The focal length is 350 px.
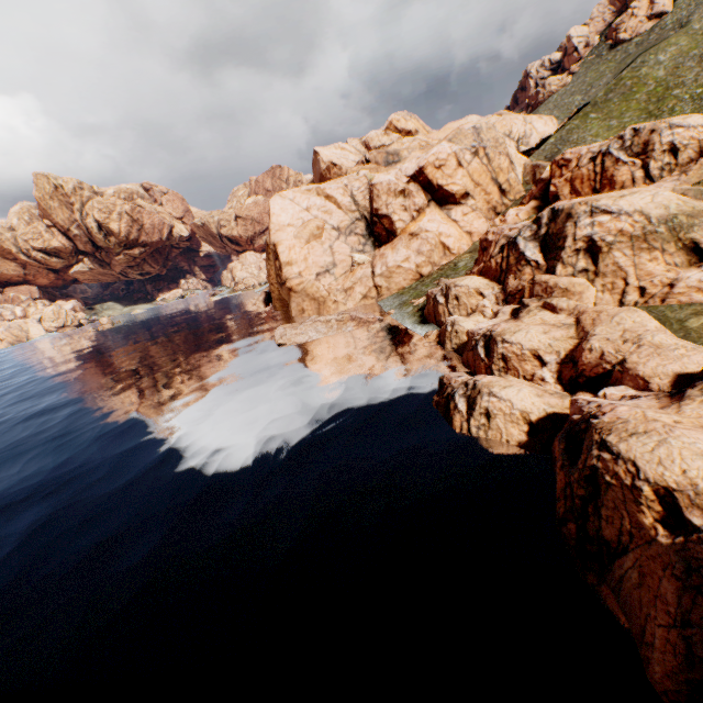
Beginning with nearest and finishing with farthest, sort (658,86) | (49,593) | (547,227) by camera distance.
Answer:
(49,593), (547,227), (658,86)

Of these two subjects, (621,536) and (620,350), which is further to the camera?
(620,350)

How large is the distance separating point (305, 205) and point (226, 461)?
51.5 m

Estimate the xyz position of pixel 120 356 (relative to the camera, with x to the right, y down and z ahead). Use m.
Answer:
(-36.96, 0.79, 56.19)

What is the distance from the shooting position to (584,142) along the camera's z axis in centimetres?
6156

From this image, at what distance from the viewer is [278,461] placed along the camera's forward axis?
63.8ft

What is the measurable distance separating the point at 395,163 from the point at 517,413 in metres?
60.8

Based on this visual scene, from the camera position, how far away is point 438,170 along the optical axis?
56.7 m

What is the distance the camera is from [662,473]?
9.10 m

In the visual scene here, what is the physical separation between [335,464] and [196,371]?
88.2 ft

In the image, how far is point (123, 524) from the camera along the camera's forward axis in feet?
56.6

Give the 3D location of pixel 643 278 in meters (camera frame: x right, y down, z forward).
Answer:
(18.46, -4.62, 22.25)

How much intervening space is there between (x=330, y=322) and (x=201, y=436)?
21354mm

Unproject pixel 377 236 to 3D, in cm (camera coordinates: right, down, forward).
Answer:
(458, -2035, 6231)

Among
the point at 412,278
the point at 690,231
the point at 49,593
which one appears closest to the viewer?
the point at 49,593

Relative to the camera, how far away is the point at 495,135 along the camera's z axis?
59969 mm

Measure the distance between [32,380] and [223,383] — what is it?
134 feet

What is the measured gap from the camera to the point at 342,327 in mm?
41625

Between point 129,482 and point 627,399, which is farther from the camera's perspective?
point 129,482

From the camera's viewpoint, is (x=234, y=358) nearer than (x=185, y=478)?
No

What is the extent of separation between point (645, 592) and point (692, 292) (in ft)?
62.7

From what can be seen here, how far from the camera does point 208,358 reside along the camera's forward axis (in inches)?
1705

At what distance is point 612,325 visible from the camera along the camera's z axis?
18266 mm
